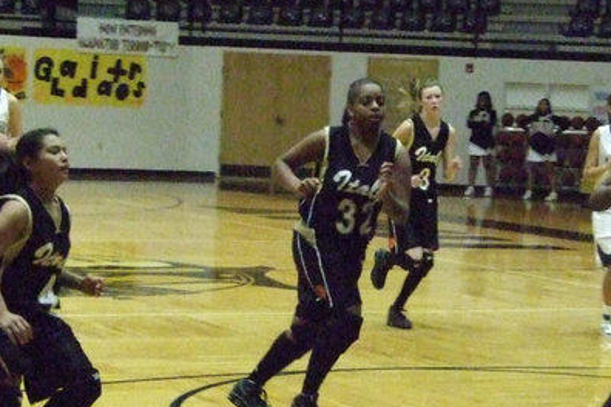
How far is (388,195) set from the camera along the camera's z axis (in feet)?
25.6

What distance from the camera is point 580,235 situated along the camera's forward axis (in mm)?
20574

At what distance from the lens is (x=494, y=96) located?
1161 inches

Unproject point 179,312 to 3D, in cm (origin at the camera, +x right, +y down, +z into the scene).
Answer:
(-90, 78, 1180)

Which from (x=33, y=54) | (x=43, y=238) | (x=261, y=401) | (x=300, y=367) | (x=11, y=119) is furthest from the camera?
(x=33, y=54)

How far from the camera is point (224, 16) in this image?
30.0m

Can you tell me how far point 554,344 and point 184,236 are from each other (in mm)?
7590

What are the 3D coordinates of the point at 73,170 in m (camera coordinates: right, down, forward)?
(-4.15, -0.59, 29.64)

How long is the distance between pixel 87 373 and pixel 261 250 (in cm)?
1072

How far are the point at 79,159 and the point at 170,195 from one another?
4.55 m

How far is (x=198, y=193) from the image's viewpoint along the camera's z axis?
2610cm

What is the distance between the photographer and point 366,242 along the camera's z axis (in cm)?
796

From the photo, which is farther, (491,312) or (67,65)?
(67,65)

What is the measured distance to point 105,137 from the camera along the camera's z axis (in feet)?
97.4

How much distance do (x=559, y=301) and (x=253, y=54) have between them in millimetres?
17117

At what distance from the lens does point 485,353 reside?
10432mm

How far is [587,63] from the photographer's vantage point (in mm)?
29151

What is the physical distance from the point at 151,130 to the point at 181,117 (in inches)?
22.9

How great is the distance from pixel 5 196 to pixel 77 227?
40.9 ft

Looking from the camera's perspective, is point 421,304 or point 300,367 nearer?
point 300,367

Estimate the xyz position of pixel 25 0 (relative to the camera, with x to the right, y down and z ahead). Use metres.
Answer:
(-4.94, -3.58, 29.28)

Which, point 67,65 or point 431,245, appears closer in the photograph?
point 431,245

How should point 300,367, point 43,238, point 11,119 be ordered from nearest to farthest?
point 43,238, point 300,367, point 11,119
